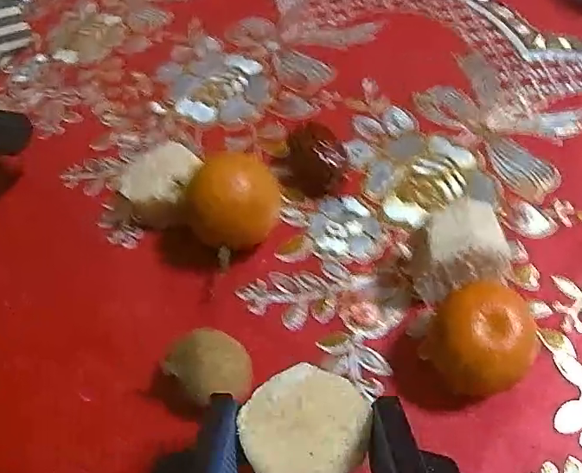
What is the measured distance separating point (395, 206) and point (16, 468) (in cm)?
16.9

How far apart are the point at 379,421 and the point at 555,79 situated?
19.2 cm

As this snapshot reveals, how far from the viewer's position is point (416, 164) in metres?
0.202

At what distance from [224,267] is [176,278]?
1.8cm

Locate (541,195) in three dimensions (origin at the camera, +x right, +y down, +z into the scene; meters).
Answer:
(0.096, -0.017, 0.188)

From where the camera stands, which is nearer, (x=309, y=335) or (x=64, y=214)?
(x=309, y=335)

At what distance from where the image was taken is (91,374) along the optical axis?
0.174m

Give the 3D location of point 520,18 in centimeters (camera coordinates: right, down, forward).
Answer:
(11.9, -11.6, 24.4)

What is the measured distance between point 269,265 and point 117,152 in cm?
9.4

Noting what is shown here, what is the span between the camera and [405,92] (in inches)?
8.76

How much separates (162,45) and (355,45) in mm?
101

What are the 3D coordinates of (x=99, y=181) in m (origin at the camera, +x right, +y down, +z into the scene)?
(-0.083, -0.025, 0.219)

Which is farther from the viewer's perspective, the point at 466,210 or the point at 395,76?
the point at 395,76

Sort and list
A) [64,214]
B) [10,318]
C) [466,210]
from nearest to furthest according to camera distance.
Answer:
1. [466,210]
2. [10,318]
3. [64,214]

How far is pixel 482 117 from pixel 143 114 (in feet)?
0.496

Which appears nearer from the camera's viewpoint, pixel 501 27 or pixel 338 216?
pixel 338 216

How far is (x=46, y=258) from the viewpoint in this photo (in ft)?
0.662

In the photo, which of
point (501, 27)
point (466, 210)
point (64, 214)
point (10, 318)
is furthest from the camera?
point (501, 27)

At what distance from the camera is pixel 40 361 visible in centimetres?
17.9

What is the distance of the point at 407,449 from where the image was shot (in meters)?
0.091

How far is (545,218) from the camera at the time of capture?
182 mm

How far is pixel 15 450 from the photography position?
0.161 m

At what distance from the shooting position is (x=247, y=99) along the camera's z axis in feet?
0.761
